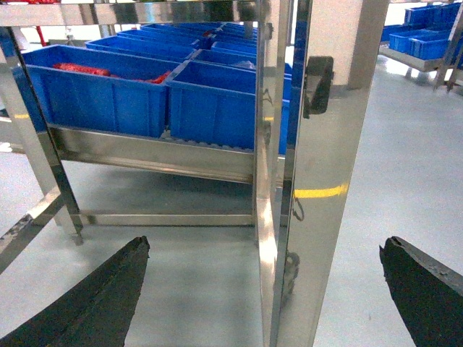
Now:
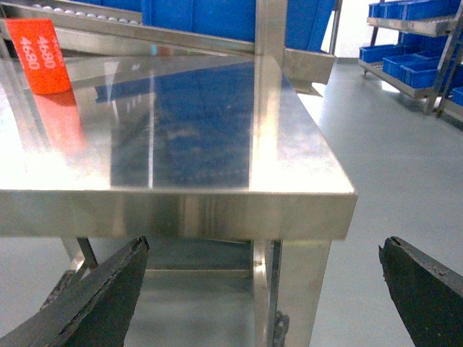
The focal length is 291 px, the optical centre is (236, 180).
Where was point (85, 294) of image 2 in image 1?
on the gripper
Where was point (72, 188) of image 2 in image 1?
out of view
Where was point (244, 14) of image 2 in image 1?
out of view
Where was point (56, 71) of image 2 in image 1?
out of view
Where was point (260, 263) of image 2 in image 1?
[265, 197]
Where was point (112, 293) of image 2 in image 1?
on the gripper
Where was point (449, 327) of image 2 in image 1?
on the gripper
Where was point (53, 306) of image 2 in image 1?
on the gripper
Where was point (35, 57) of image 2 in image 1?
out of view
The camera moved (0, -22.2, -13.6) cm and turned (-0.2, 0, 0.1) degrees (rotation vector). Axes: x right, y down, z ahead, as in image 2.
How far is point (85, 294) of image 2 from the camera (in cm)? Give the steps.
Match in image 1: it moves with the camera, so can't triangulate
Depth ≈ 7.3 cm
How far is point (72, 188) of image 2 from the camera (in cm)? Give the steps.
Match in image 1: out of view, so can't triangulate
Depth ≈ 20.4 cm
